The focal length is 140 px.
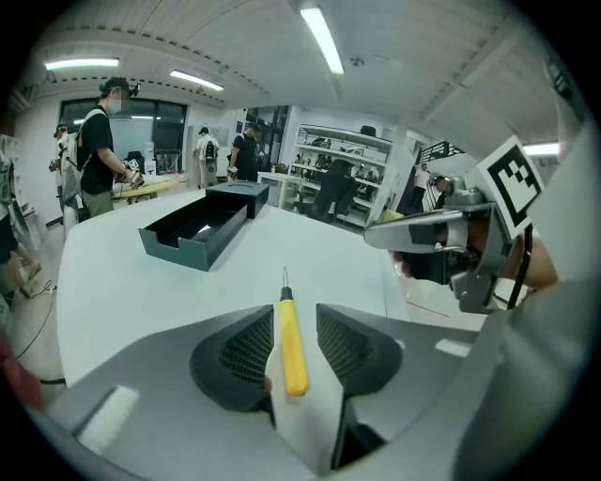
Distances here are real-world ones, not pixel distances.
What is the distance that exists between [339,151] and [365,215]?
62.09 inches

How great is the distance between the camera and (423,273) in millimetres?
148

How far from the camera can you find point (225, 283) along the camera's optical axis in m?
0.183

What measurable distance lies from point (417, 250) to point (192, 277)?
0.280 m

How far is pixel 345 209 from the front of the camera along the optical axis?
222.0cm

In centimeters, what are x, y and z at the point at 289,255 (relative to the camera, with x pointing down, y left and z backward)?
(3.3, 1.4, -27.6)

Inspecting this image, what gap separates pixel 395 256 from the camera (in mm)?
160

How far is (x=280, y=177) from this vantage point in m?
2.227

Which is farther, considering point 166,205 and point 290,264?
point 166,205

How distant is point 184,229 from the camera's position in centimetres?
26.5

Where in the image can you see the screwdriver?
(290, 357)

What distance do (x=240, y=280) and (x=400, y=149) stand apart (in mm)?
3543

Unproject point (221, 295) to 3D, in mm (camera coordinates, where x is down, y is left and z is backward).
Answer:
(74, 98, -164)

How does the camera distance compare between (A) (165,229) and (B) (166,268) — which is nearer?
(B) (166,268)

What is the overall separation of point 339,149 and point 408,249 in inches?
122.18

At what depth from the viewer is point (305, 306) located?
178mm

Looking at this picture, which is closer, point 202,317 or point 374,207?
point 202,317

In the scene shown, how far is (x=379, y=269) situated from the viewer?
11.49 inches
